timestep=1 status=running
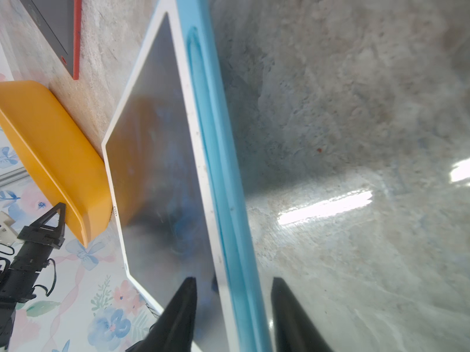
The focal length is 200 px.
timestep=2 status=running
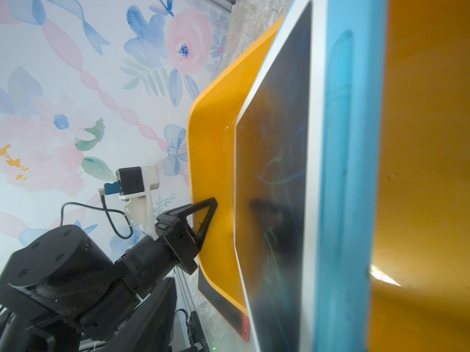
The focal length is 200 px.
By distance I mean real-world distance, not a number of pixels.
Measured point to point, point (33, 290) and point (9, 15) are 55.1 centimetres apart.
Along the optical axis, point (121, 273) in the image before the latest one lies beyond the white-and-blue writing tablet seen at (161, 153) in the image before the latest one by 85.6 centimetres.
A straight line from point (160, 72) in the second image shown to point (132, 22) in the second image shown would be 11.4 centimetres long.
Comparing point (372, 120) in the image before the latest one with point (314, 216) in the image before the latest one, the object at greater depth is point (314, 216) in the image before the latest one.
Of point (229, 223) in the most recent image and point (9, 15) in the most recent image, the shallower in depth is point (229, 223) in the most recent image.
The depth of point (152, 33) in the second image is 50.8 centimetres.
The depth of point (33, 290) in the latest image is 16.5 centimetres.
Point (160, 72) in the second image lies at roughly 53.9 centimetres from the camera.
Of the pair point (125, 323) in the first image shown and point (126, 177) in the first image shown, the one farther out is point (125, 323) in the first image shown.
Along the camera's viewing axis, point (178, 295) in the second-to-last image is 8.2 centimetres out.
